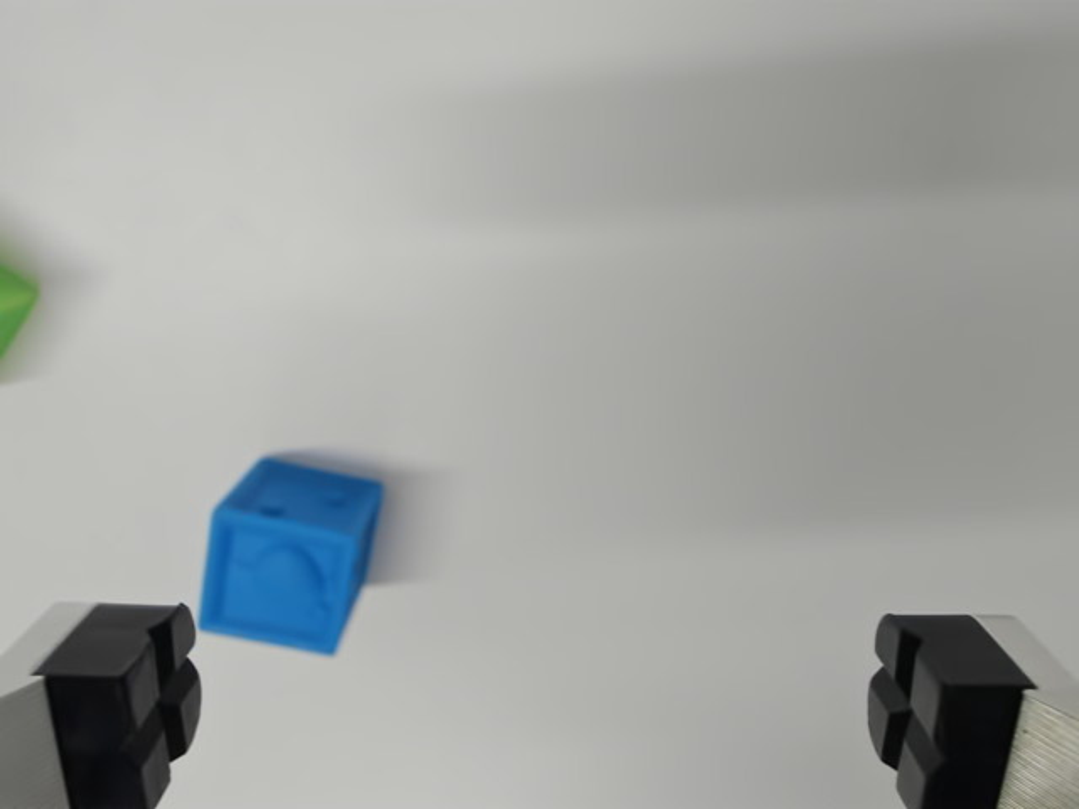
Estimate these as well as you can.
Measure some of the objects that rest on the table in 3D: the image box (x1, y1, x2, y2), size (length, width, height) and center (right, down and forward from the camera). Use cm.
blue cube block: [201, 458, 383, 654], [5.7, 5.5, 5.2], [-9.8, 6.0, 35.5] cm

